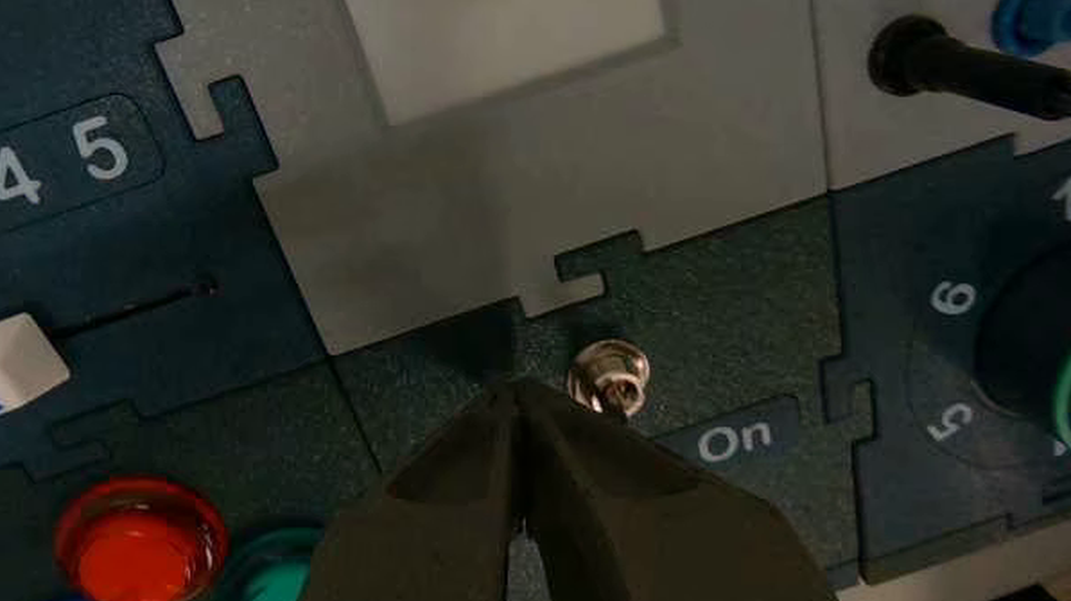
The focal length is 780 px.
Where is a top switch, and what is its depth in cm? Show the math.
Pixel: (610, 379)
Edges: (571, 366), (646, 384)
Size in the image = √((646 - 571)² + (384 - 366)²) = 77 px
Real size ≈ 1.5 cm
Distance = focal length · real size / size in the image = 780 · 1.5 / 77 = 15.2 cm
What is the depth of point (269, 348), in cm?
14.3
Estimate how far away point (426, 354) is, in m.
0.15
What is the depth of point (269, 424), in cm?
15.0
